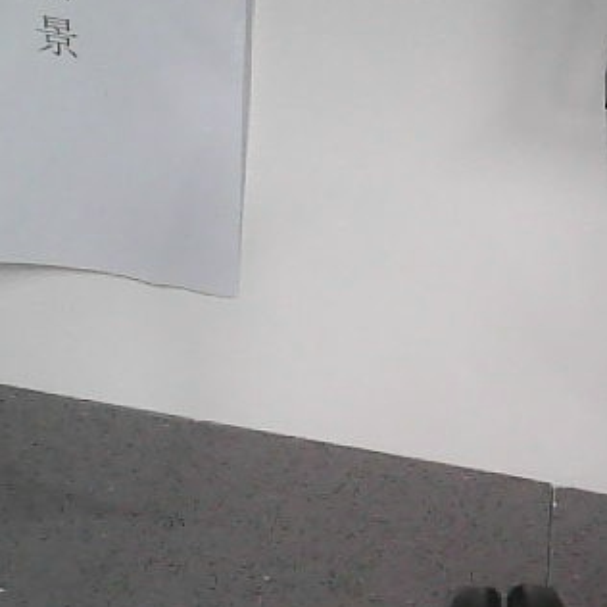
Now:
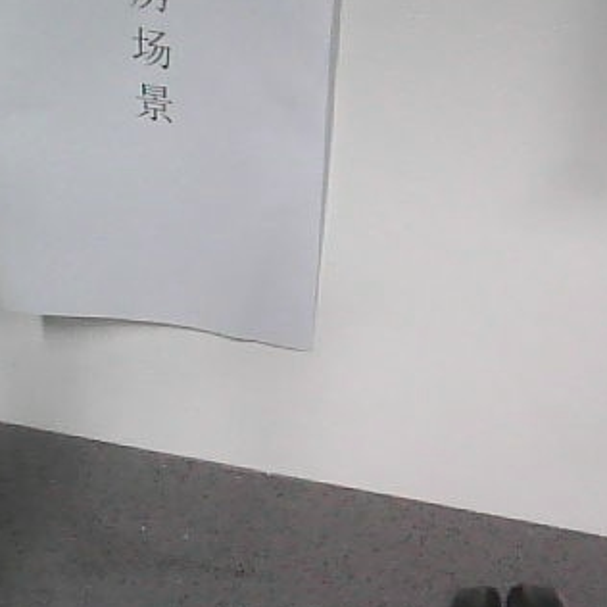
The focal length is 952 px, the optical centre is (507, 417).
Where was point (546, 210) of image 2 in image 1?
[478, 157]
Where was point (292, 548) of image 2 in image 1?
[223, 499]
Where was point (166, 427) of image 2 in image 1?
[86, 373]
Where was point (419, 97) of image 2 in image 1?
[343, 35]
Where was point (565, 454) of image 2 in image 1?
[499, 401]
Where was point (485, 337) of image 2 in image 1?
[416, 285]
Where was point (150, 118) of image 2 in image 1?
[54, 52]
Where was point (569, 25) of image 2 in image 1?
out of view
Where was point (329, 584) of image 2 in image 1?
[261, 537]
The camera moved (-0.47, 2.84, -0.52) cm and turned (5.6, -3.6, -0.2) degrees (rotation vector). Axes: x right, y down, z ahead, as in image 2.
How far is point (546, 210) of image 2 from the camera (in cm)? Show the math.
In image 1: (478, 157)
Lens distortion: small
Without the rotation = (478, 157) rotated by (-5.6, 3.6, 0.2) degrees = (539, 255)
Shift in y = 255 - 210 = 45 px
Pixels from centre = 255 - 417 = -162 px
Depth = (focal length · move down - pixels from centre · move ahead) / shift = (952 · 2.84 - (-162) · (-0.52)) / 45 = (2703.68 - 84.24) / 45 = 2619.44 / 45 = 58.2 cm
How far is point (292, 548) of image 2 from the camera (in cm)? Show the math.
In image 1: (223, 499)
Lens distortion: small
Without the rotation = (223, 499) rotated by (-5.6, 3.6, 0.2) degrees = (283, 591)
Shift in y = 591 - 548 = 43 px
Pixels from centre = 591 - 417 = 174 px
Depth = (focal length · move down - pixels from centre · move ahead) / shift = (952 · 2.84 - 174 · (-0.52)) / 43 = (2703.68 - (-90.48)) / 43 = 2794.16 / 43 = 65.0 cm
